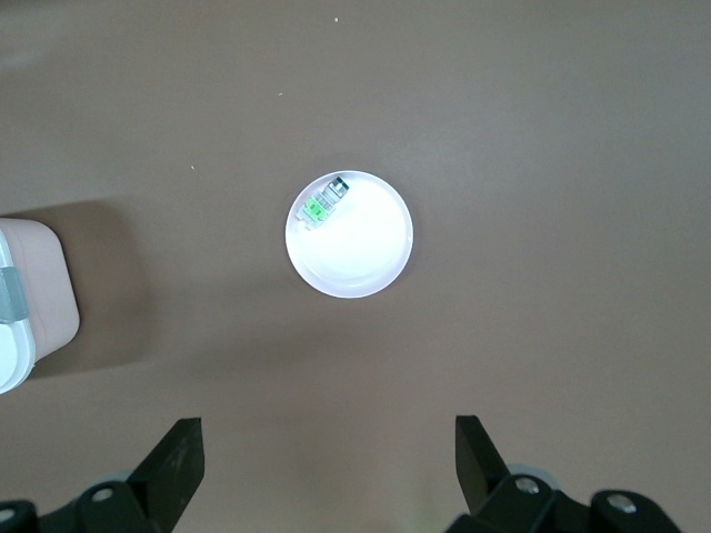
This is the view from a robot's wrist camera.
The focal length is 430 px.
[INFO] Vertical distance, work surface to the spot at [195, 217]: 0.0 in.
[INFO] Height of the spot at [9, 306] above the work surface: 6.1 in.
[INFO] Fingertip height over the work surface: 19.1 in.
